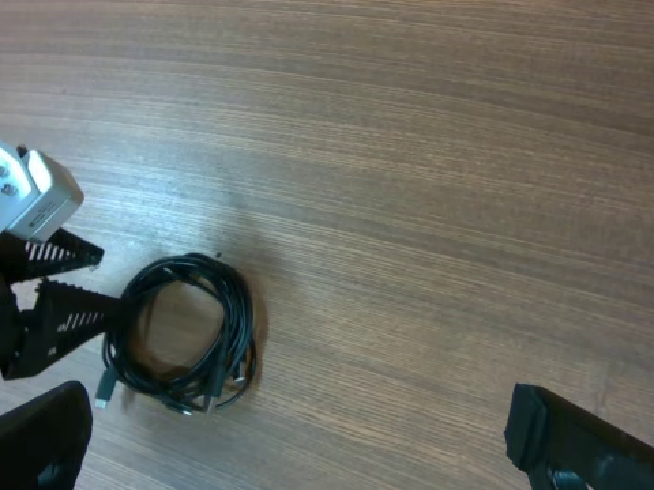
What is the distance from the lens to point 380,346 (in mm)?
339

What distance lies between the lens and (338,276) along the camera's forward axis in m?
0.356

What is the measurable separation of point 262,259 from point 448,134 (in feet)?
0.606

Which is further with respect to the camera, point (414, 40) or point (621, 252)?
point (414, 40)

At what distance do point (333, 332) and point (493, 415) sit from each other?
5.03 inches

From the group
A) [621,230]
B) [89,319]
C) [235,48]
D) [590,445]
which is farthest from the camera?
[235,48]

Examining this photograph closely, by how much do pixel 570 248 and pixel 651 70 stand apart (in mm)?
154

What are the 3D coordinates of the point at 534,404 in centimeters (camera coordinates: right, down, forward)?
(4.2, 3.2, 9.0)

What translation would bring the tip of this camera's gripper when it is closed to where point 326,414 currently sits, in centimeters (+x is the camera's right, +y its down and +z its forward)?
(0.4, 9.4, 24.1)

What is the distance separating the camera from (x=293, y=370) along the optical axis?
346mm

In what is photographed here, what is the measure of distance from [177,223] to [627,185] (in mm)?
361

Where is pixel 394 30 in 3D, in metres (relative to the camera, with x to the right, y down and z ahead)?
(0.059, -0.190, 0.393)

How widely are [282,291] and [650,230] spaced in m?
0.273

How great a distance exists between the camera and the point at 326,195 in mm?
373

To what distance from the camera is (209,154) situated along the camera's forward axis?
402 millimetres

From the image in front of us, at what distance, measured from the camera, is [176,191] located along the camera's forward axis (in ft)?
1.314

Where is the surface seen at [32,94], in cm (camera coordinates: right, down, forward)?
(-32.0, -16.4, 46.1)

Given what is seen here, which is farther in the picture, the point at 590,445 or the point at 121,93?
the point at 121,93

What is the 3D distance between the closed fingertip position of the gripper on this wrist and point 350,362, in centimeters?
25.2

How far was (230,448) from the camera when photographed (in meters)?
0.343

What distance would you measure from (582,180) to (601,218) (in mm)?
31

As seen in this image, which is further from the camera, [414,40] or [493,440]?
[414,40]

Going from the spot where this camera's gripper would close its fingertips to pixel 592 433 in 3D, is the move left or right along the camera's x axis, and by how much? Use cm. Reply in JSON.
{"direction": "right", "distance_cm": 4.8}

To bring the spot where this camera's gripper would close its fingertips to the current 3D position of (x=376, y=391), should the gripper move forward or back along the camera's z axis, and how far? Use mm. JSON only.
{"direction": "forward", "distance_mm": 237}

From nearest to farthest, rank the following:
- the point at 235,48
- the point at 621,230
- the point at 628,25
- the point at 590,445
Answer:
1. the point at 590,445
2. the point at 621,230
3. the point at 628,25
4. the point at 235,48

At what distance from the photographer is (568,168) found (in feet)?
1.120

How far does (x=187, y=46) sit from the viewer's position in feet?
1.422
